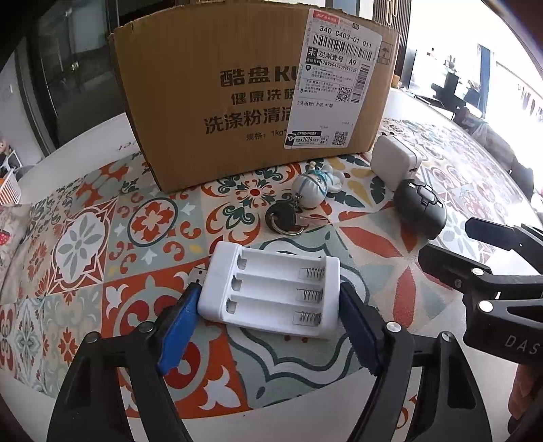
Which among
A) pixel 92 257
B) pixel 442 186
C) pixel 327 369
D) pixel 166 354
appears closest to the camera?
pixel 166 354

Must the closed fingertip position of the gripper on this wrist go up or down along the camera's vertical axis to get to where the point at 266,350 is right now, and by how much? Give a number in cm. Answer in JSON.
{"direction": "down", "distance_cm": 3.0}

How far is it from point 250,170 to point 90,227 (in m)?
0.175

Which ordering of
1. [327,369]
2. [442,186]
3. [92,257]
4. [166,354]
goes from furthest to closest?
[442,186] → [92,257] → [327,369] → [166,354]

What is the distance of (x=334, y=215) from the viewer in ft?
0.521

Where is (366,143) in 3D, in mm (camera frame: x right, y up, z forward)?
(108, 98, 200)

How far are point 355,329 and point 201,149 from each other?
0.158 metres

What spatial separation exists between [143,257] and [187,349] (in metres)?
0.077

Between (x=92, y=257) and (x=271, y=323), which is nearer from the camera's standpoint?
(x=271, y=323)

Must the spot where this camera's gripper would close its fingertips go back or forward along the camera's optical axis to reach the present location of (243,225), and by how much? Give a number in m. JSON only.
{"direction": "forward", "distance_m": 0.022}

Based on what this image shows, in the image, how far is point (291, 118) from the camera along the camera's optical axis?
6.00 inches

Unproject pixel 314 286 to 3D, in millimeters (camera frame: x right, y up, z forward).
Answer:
(25, -31, 113)

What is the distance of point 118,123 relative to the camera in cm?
33.1

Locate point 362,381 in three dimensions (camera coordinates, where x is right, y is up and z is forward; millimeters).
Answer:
(53, -85, 87)

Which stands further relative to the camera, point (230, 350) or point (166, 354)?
point (230, 350)

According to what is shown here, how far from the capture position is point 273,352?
10.1cm

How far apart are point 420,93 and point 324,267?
3764 millimetres

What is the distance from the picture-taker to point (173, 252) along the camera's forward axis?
0.456 feet

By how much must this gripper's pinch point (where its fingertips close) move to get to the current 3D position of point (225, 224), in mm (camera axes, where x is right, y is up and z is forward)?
(-33, 40, 23)

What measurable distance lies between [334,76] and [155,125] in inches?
5.61

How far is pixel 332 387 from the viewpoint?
8.7 centimetres

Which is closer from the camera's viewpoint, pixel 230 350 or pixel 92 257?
pixel 230 350

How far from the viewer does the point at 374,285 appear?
0.123 m

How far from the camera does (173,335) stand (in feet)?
0.239

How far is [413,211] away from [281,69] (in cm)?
14.3

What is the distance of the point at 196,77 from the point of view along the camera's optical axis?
102 millimetres

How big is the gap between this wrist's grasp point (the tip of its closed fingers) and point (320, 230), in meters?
0.056
